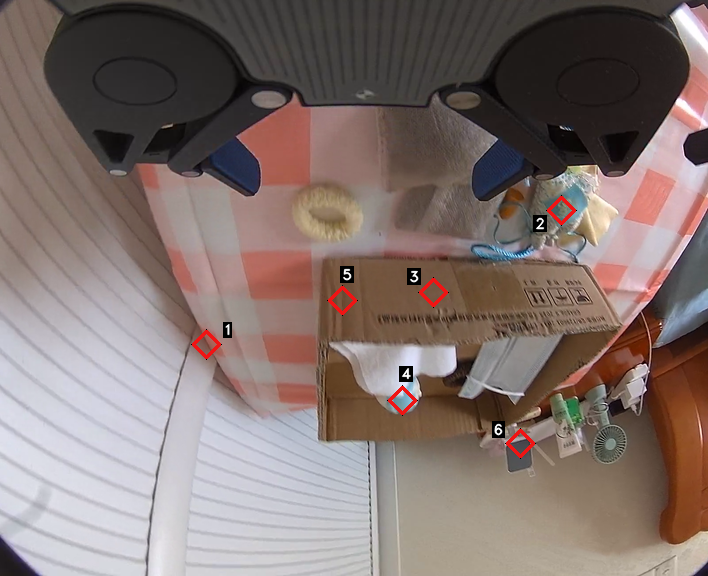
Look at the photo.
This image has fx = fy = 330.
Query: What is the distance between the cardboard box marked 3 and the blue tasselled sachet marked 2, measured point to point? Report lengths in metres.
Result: 0.109
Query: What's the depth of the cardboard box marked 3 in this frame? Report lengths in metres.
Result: 0.227
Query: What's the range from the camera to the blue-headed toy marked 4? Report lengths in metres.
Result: 0.328
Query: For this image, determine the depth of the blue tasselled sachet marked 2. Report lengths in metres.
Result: 0.196
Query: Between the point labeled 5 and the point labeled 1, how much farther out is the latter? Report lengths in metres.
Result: 0.160
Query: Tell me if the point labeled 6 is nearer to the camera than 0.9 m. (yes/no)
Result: yes
